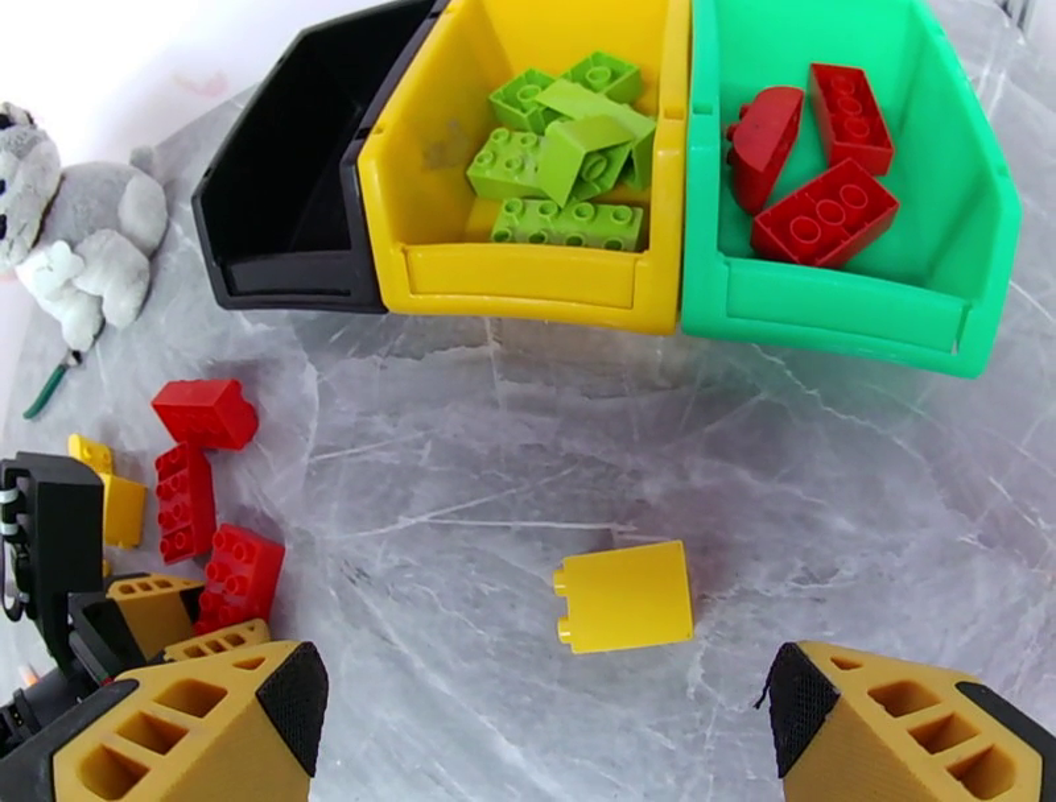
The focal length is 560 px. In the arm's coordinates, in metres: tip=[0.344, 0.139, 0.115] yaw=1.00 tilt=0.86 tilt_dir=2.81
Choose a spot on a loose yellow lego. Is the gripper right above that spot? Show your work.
Loose yellow lego: pixel (622, 596)
Where the gripper would land: (616, 647)
Gap right in the picture ≈ 0.001 m
Gap up in the picture ≈ 0.016 m
Picture right, in the arm's axes = (cos(yaw), sin(yaw)) = (cos(1.00), sin(1.00)) = (0.540, 0.841)
Picture up, in the arm's axes = (-sin(yaw), cos(yaw)) = (-0.841, 0.540)
Move = gap right × picture right + gap up × picture up = 0.001 × (0.540, 0.841) + 0.016 × (-0.841, 0.540) = (-0.013, 0.009) m
New position = tip + move = (0.344, 0.139) + (-0.013, 0.009) = (0.331, 0.148) m
Length of the move = √((-0.013)² + 0.009²) = 0.016 m
Lined up (within 0.02 m)? 0.016 < 0.02, so yes
